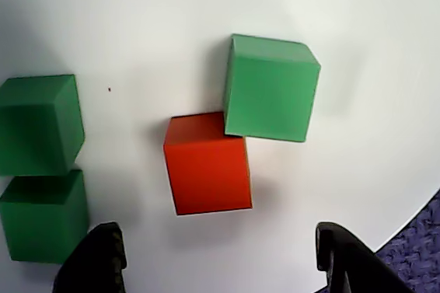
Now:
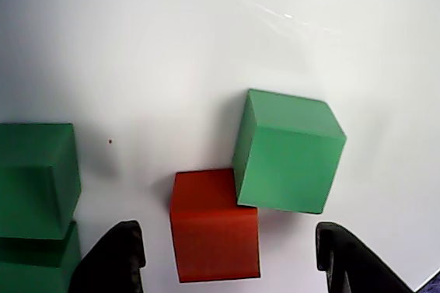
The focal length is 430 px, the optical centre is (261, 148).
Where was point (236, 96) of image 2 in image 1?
[222, 43]
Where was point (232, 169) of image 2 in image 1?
[221, 111]
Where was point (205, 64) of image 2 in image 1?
[192, 13]
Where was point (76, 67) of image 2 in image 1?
[79, 24]
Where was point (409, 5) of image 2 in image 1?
out of view
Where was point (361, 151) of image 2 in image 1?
[343, 90]
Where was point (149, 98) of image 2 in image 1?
[144, 47]
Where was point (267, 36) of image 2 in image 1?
out of view
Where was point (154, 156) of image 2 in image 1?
[149, 101]
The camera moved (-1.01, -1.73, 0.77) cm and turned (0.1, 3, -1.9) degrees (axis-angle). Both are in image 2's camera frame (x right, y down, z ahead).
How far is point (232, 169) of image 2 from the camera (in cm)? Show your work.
In image 1: (221, 111)
Lens distortion: small
Corrected for the turn = (221, 111) rotated by (-0.1, -3, 1.9) degrees = (199, 110)
Disparity in y = 110 - 169 = -59 px
Pixels from centre = 110 - 148 = -38 px
Depth = (focal length * move down - pixels from centre * move ahead) / disparity = (430 * (-1.73) - (-38) * 0.77) / (-59) = (-743.9 - (-29.26)) / (-59) = -714.64 / (-59) = 12.1 cm
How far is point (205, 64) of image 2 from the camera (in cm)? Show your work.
In image 1: (192, 13)
Lens distortion: too large to triangulate
Depth by eye ≈ 10.5 cm
